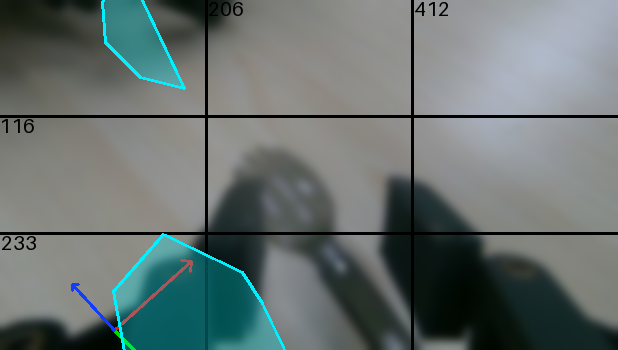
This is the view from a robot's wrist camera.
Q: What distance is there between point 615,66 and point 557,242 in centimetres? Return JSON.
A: {"result_cm": 11.4}
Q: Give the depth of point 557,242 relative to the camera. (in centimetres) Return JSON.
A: {"result_cm": 14.1}
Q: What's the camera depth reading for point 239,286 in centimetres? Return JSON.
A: {"result_cm": 7.1}
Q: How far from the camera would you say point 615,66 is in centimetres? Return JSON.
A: {"result_cm": 19.4}
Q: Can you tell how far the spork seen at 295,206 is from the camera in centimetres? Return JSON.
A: {"result_cm": 13.7}
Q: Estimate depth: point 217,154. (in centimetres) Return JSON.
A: {"result_cm": 14.8}
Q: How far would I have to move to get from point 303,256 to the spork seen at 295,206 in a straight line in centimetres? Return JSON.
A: {"result_cm": 1.9}
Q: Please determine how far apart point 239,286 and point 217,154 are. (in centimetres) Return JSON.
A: {"result_cm": 8.5}
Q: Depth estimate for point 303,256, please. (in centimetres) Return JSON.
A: {"result_cm": 12.9}
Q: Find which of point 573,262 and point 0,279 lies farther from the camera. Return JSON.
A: {"result": "point 573,262"}
